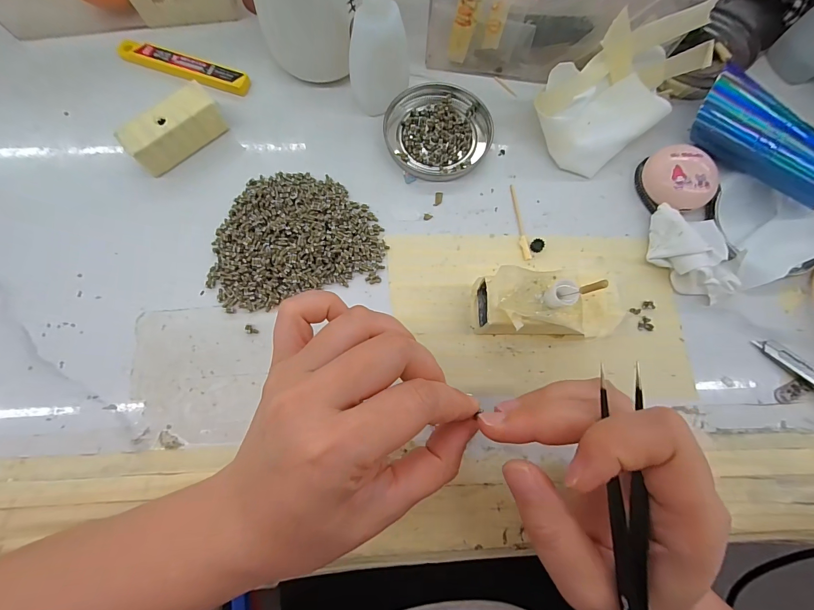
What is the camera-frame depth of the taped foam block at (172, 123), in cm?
24.9
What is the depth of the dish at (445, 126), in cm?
26.8
